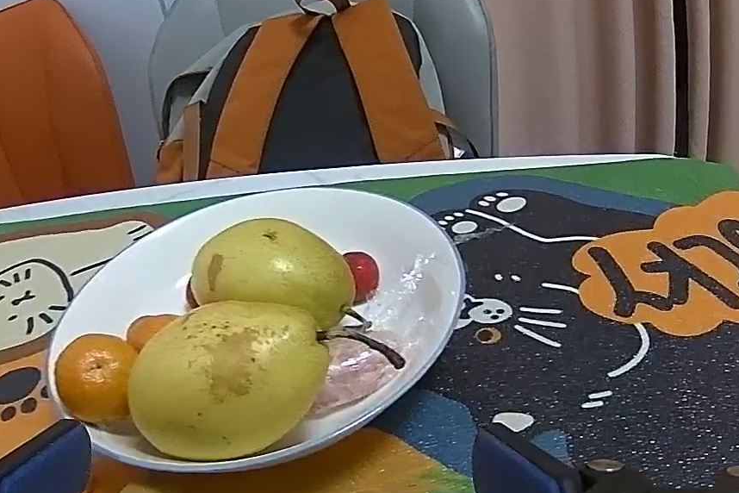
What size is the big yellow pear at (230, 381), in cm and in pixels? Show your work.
Physical span ≈ 7.4 cm
Endpoints: (129, 381), (323, 381)
Apparent span = 323 - 129 = 194 px
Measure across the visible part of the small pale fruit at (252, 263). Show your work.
Physical span ≈ 7.7 cm
Endpoints: (198, 252), (354, 286)
Apparent span = √((354 - 198)² + (286 - 252)²) = 160 px
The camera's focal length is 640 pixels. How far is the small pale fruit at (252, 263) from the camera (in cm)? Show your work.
Distance from the camera = focal length × physical span / apparent span = 640 × 7.7 / 160 = 30.8 cm
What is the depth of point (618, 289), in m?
0.30
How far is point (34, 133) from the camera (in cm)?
107.1
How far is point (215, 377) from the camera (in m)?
0.22
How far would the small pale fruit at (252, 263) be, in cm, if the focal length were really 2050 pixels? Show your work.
Distance from the camera = focal length × physical span / apparent span = 2050 × 7.7 / 160 = 98.7 cm
